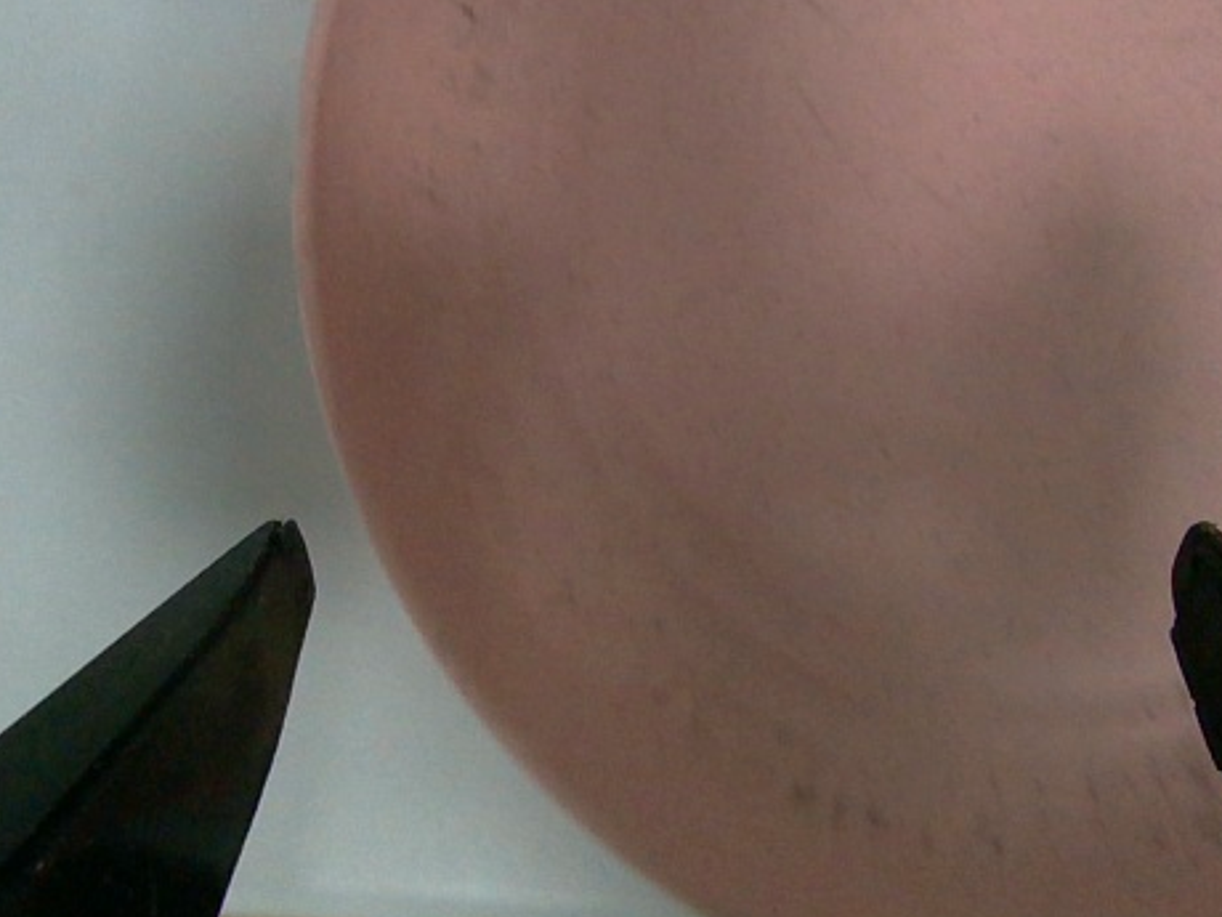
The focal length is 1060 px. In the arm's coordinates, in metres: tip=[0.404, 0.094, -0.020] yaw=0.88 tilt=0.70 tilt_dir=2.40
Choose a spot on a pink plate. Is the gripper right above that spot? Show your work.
Pink plate: pixel (885, 174)
Where the gripper would land: (666, 521)
Gap right in the image ≈ 0.032 m
Gap up in the image ≈ 0.051 m
Image right, in the arm's axes = (cos(yaw), sin(yaw)) = (cos(0.88), sin(0.88)) = (0.637, 0.771)
Image up, in the arm's axes = (-sin(yaw), cos(yaw)) = (-0.771, 0.637)
Move = gap right × image right + gap up × image up = 0.032 × (0.637, 0.771) + 0.051 × (-0.771, 0.637) = (-0.019, 0.057) m
Target = tip + move = (0.404, 0.094) + (-0.019, 0.057) = (0.385, 0.151) m
Length of the move = √((-0.019)² + 0.057²) = 0.060 m
Lined up (within 0.02 m)? 0.060 ≥ 0.02, so no
